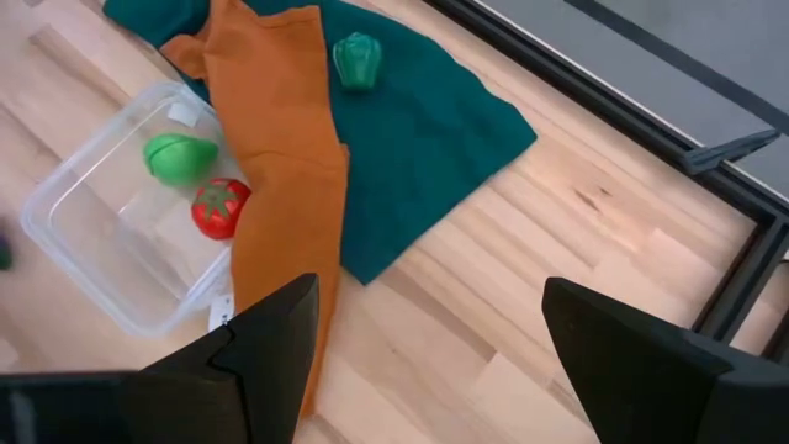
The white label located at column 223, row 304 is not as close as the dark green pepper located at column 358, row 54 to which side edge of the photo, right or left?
right
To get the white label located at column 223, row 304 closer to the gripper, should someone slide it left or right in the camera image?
right
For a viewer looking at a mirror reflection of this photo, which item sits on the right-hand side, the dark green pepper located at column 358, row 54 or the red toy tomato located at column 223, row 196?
the red toy tomato
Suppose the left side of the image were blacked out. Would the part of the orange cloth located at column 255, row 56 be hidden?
yes
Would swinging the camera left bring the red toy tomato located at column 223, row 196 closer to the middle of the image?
yes
